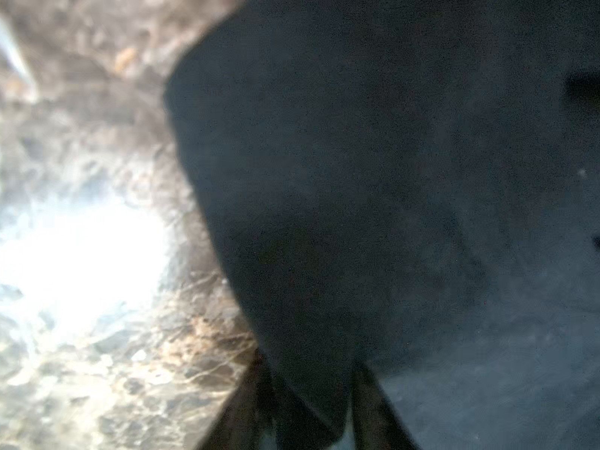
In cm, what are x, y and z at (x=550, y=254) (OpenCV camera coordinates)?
(8.8, 0.9, 8.7)

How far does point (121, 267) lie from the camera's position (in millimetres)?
68

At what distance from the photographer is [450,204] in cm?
7.6

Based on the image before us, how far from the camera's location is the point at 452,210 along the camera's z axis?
0.251ft

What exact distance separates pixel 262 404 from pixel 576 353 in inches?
5.53

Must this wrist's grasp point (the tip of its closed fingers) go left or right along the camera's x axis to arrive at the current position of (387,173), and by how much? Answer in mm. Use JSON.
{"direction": "right", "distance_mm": 22}

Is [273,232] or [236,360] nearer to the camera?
[273,232]

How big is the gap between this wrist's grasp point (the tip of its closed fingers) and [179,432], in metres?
0.053

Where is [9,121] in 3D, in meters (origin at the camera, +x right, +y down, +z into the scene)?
(-0.058, -0.019, 0.052)

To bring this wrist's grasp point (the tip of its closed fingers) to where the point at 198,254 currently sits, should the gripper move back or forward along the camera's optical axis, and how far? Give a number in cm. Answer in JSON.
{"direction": "back", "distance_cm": 2.3}

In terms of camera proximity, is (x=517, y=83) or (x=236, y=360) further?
(x=236, y=360)

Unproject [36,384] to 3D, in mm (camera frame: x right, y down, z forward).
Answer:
(-79, 44, 75)

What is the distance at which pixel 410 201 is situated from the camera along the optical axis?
0.240ft

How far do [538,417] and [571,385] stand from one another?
2.2 cm

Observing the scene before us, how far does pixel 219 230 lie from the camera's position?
0.222 ft

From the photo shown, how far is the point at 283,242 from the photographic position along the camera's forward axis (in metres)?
0.071

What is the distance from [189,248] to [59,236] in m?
0.029

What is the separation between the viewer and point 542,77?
6.6cm

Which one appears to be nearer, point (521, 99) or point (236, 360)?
point (521, 99)

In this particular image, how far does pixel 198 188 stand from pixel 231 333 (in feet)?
0.156

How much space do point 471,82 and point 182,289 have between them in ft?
0.309

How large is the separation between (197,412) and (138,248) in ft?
0.218

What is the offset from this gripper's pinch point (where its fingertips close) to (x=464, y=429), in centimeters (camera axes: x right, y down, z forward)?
(7.6, 3.7, 2.1)

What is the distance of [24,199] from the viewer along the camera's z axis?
0.057 m

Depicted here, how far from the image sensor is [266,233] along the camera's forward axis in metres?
0.069
